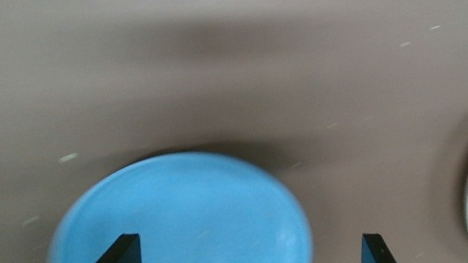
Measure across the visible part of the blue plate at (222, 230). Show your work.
Physical size ≈ 20.0 cm
Edge pixels: (53, 240), (310, 240)
Apparent size = 310 − 53 = 257 px
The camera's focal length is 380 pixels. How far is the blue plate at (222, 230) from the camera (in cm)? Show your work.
Depth = focal length × physical size ÷ apparent size = 380 × 20.0 ÷ 257 = 29.6 cm
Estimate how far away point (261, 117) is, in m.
0.308
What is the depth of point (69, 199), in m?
0.298
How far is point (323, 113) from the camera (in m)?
0.317
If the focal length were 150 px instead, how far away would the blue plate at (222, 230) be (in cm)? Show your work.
Depth = focal length × physical size ÷ apparent size = 150 × 20.0 ÷ 257 = 11.7 cm
